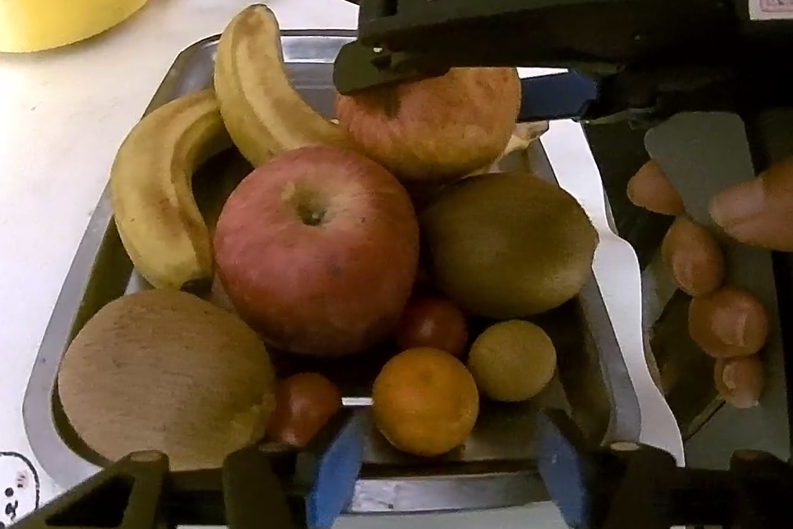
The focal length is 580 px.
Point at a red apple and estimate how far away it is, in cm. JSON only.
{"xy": [317, 237], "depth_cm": 16.5}
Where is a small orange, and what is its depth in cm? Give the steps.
Position in the image: (426, 400)
Endpoints: (425, 347), (425, 456)
Apparent size = 456 - 347 = 109 px
Actual size ≈ 3.3 cm
Distance = focal length × actual size / apparent size = 580 × 3.3 / 109 = 17.6 cm
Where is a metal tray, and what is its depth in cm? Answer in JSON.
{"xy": [491, 471], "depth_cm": 17.3}
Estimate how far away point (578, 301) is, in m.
0.22
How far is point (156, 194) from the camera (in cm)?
18.1
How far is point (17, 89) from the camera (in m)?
0.27
